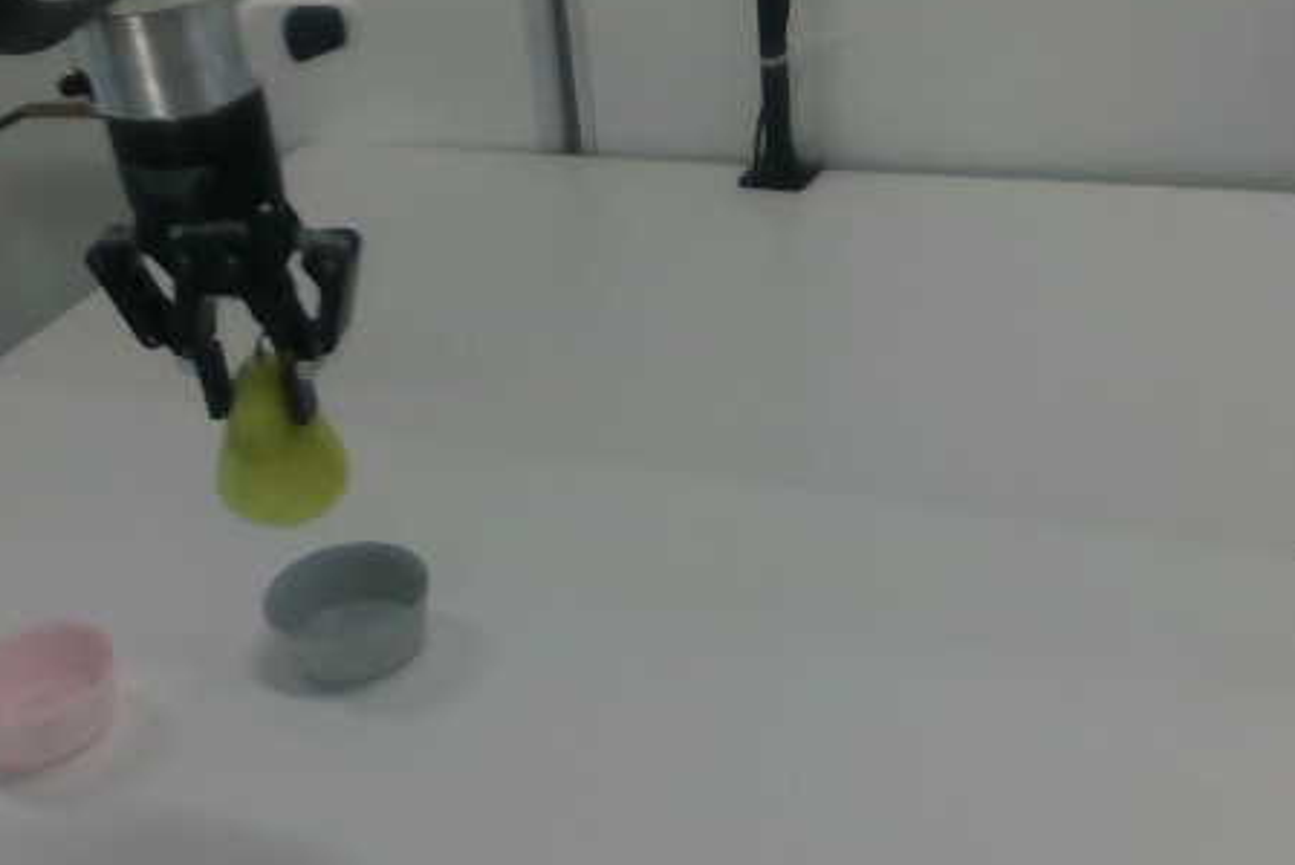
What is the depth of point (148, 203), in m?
0.81
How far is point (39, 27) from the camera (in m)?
0.69
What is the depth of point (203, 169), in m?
0.80
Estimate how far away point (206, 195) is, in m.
0.81
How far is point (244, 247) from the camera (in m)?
0.85
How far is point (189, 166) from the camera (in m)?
0.80
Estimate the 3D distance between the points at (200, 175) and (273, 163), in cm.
4.1
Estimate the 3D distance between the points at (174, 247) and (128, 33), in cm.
12.7
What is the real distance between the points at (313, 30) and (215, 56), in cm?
5.4
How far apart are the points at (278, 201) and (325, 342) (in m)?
0.07
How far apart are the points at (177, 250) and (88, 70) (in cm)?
10.1
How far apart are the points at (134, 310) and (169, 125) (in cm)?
11.2
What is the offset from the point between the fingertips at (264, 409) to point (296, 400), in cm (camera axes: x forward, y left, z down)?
-2.3, -2.0, -0.3
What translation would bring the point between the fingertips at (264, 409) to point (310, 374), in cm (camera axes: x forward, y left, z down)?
-2.9, -2.8, -1.5
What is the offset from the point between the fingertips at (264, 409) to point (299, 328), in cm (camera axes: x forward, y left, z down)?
-3.9, -2.3, -3.8
